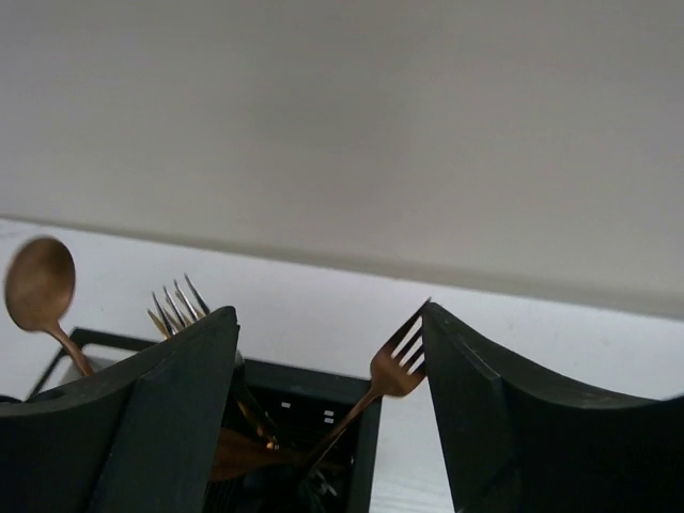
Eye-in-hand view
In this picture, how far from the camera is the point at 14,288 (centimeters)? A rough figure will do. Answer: 21 centimeters
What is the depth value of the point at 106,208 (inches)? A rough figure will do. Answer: 17 inches
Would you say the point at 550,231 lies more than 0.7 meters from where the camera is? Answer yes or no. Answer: No
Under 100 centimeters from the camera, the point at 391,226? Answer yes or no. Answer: Yes
